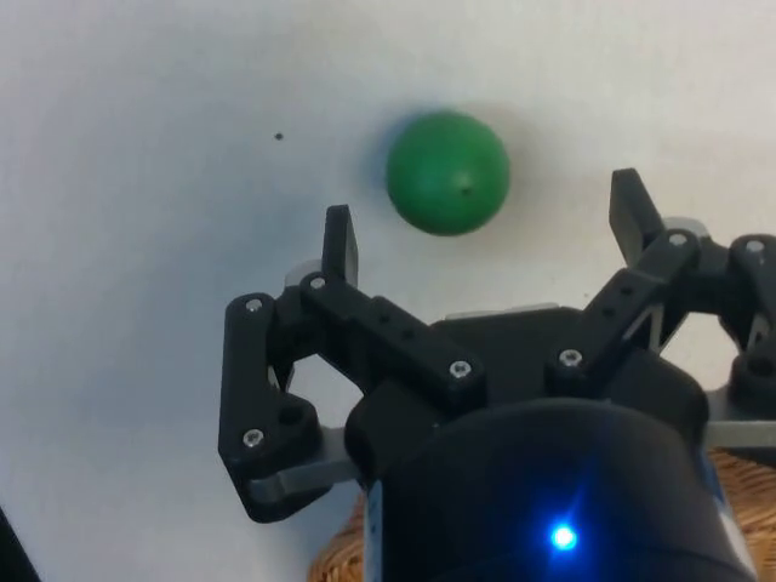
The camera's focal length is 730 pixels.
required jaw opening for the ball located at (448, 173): 4.2 cm.
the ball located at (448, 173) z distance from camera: 24.1 cm.
